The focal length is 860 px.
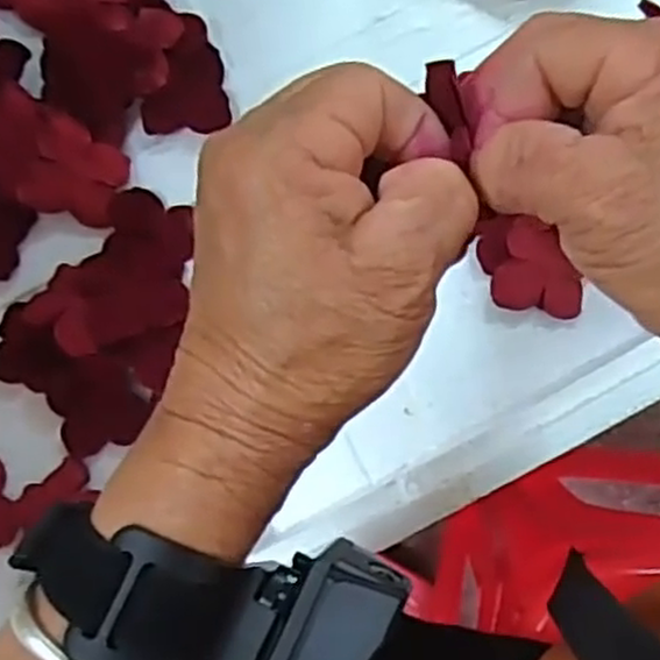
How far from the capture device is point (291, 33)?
0.491 meters

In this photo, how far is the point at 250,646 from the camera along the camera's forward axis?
23.1cm

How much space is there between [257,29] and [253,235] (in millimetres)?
314

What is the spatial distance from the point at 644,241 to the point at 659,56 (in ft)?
0.157

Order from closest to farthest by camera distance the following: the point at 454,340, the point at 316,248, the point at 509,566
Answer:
1. the point at 316,248
2. the point at 454,340
3. the point at 509,566

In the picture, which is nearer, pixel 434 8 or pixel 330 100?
pixel 330 100

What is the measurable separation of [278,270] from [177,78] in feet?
0.988

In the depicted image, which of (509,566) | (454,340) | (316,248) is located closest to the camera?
(316,248)

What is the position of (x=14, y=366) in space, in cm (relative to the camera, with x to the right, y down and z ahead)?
(-16.5, 2.0, 46.6)

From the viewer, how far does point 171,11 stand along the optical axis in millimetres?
479

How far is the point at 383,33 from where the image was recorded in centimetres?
48.0

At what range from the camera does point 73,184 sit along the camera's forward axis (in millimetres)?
465

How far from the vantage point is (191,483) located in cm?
21.8

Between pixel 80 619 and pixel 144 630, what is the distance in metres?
0.016

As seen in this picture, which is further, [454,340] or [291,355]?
[454,340]

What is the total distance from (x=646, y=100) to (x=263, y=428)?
0.419 ft

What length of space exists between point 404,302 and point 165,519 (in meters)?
0.081

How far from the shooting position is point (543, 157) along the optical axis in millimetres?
221

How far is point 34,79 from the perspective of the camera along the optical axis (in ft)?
1.593

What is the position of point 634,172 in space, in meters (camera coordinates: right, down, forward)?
(0.075, -0.038, 0.207)

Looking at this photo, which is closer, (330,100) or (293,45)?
(330,100)

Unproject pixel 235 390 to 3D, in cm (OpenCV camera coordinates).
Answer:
(-2.3, 1.5, 21.8)

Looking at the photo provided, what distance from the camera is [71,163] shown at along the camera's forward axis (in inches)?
18.27
